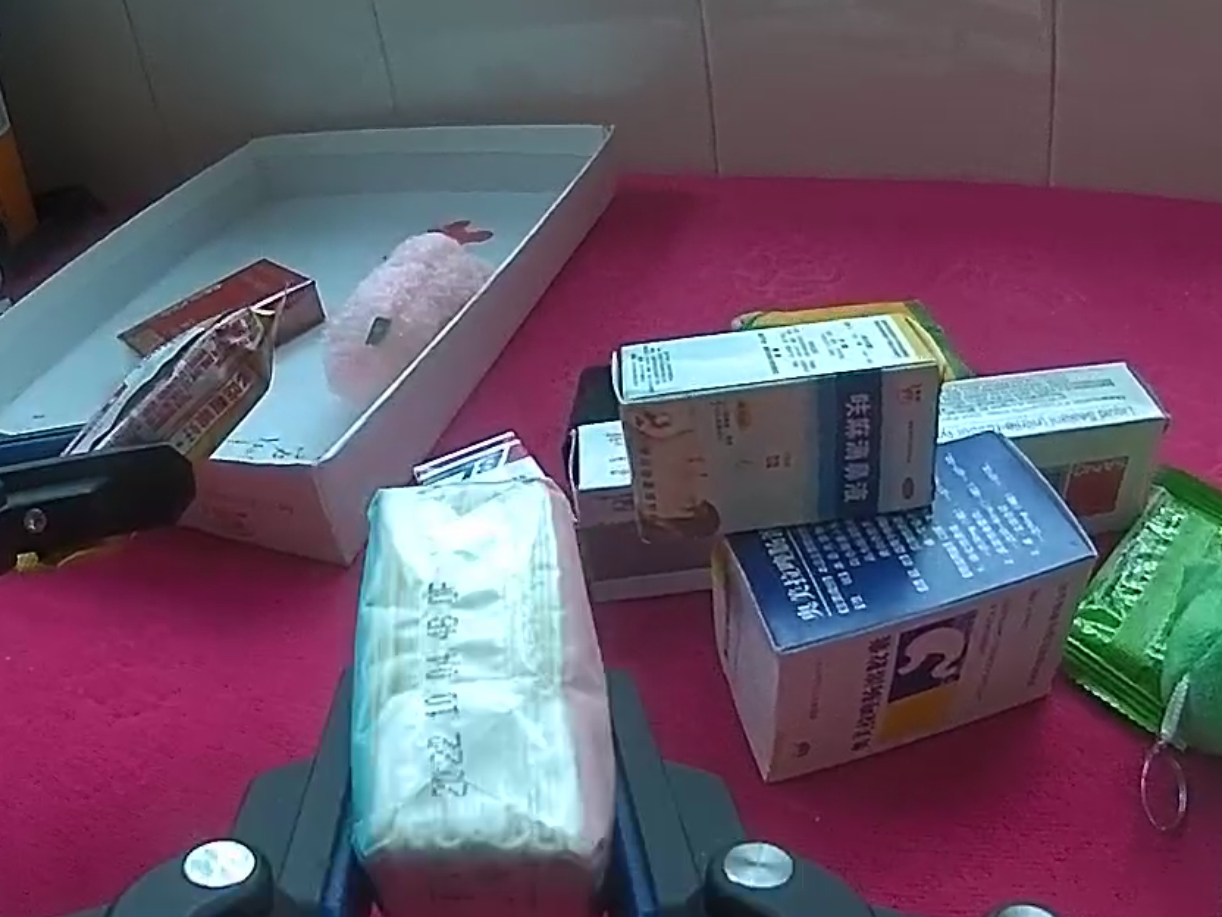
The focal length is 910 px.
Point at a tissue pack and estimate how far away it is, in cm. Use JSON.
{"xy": [478, 684], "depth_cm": 8.9}
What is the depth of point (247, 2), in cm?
52.7
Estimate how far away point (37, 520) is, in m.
0.167
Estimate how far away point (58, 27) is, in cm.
58.0
